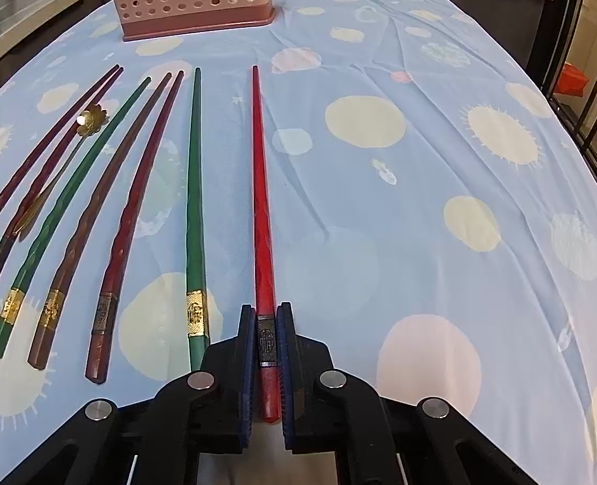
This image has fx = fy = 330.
Operator: Depth estimate for the surface at column 356, row 103, please.
Robot: 207 millimeters
Operator: How far is the surface at column 519, row 242 to the surface at column 356, row 103?
Robot: 135 millimeters
Operator: What is the distance between the surface at column 22, row 350 and the surface at column 99, row 250, measured point to point?
Robot: 68 millimeters
Operator: Does the surface at column 519, row 242 fall at a range of less than 60 millimeters from the camera?
Robot: no
Operator: How far into the scene is the surface at column 164, row 205, counting from the camera?
Robot: 161 millimeters
Operator: What is the distance between the camera and the surface at column 22, row 350?
Robot: 113 millimeters
Operator: the depth at the surface at column 364, row 328?
Robot: 126 millimeters
